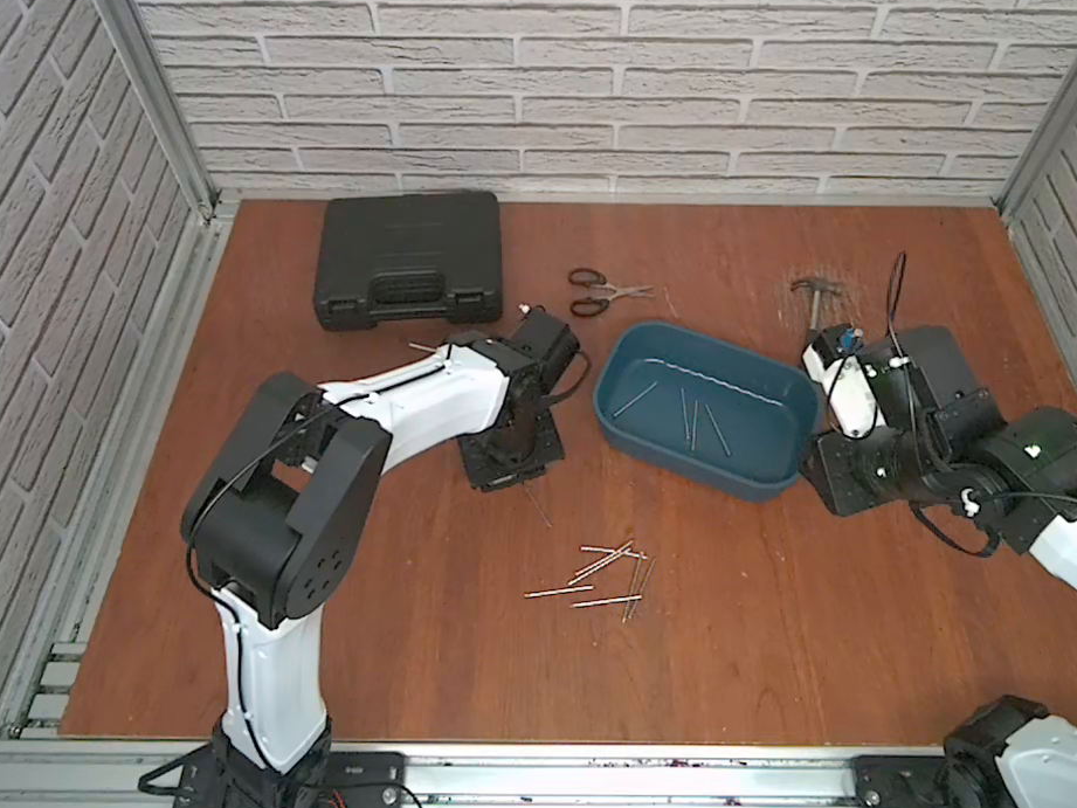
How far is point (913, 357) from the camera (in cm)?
57.8
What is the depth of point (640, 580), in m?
0.88
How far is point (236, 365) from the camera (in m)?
1.05
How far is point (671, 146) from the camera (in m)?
1.21
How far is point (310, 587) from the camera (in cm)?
51.0
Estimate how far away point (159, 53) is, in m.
1.08
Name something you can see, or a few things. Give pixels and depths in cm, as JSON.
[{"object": "black handled scissors", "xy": [589, 277], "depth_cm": 114.1}, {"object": "black plastic tool case", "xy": [426, 254], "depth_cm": 110.6}]
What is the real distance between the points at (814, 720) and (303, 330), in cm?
72.3
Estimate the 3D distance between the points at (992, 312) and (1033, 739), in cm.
59.7
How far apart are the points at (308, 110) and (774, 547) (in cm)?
81.6
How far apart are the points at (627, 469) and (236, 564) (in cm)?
52.9
